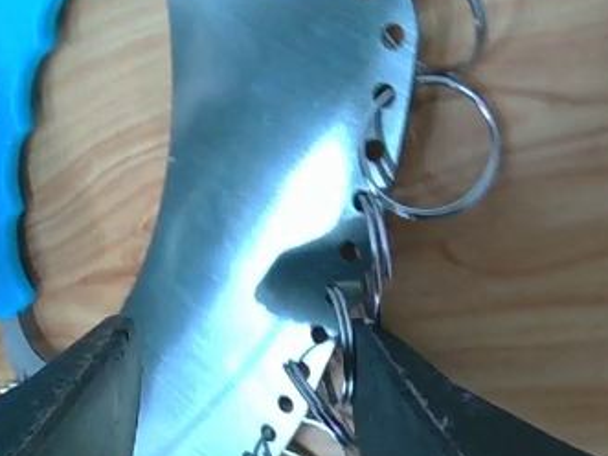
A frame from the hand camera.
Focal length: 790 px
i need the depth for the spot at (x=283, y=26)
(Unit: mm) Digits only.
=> 142
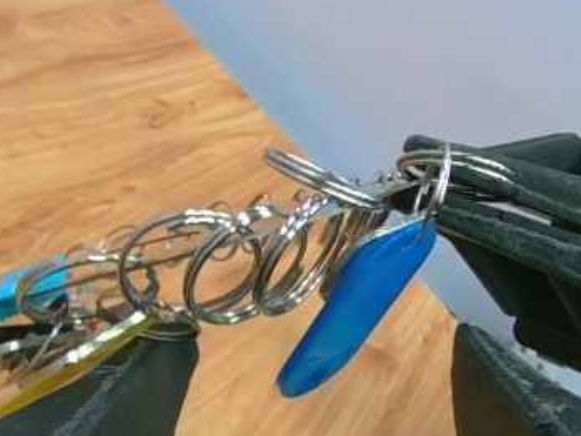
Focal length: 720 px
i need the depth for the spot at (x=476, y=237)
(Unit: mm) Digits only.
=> 143
